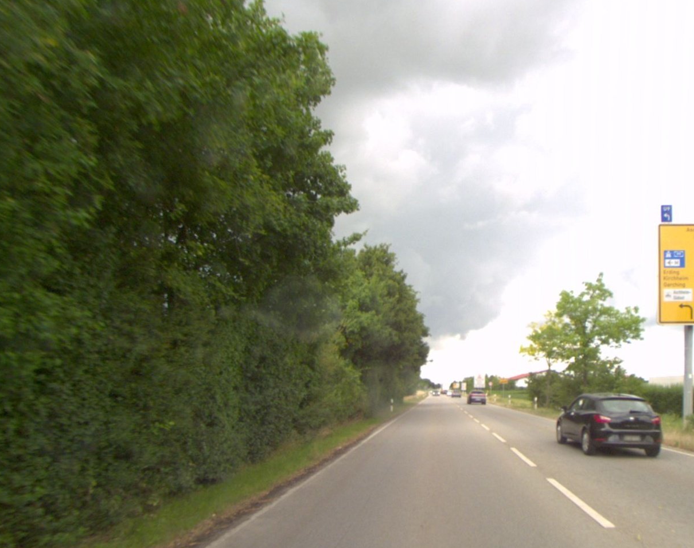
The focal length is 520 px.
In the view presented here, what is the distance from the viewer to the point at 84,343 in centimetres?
503

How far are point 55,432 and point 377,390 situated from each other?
86.8 feet

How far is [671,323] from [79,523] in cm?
1793

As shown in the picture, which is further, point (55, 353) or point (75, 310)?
point (75, 310)

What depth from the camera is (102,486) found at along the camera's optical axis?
20.3ft

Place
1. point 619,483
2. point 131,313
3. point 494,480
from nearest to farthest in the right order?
point 131,313 → point 619,483 → point 494,480

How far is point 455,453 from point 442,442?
236cm

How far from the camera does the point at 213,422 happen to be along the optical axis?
28.7 ft

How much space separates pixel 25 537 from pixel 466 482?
6.01 metres

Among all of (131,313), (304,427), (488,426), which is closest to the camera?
(131,313)

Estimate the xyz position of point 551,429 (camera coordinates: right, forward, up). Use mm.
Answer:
(7805, 18138, -5759)

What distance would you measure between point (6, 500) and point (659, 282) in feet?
60.9

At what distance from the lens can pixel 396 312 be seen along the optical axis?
26804 mm

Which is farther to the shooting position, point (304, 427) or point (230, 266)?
point (304, 427)

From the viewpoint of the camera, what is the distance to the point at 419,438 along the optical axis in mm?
16376

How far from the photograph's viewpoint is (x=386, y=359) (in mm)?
33979

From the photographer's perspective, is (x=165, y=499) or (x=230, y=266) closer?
(x=165, y=499)

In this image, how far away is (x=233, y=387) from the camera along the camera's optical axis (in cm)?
966

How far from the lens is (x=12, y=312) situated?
480cm

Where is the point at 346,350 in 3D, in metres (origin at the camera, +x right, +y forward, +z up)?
(0.14, 21.88, -3.19)

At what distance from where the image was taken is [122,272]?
709cm

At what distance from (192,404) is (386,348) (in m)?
20.1

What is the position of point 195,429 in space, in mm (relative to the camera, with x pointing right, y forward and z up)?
(-2277, 8292, -2413)
